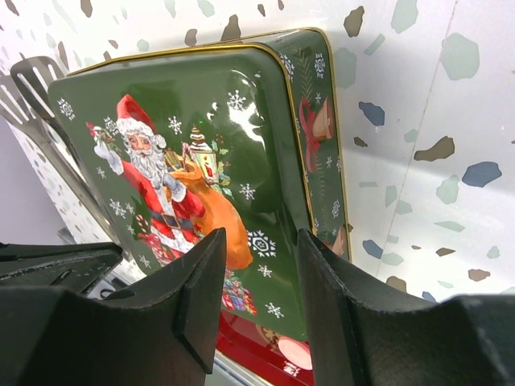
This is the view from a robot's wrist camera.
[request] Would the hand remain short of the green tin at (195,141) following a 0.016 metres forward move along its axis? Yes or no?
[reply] Yes.
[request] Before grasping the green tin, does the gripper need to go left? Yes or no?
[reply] Yes.
